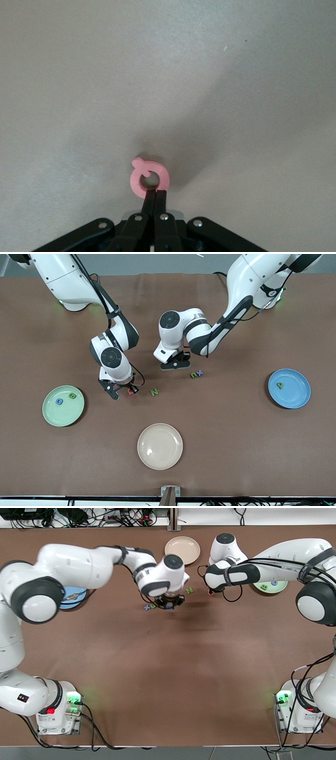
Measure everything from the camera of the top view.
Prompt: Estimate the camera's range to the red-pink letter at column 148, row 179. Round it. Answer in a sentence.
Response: The distance between the lens and the red-pink letter at column 148, row 179 is 18 centimeters.

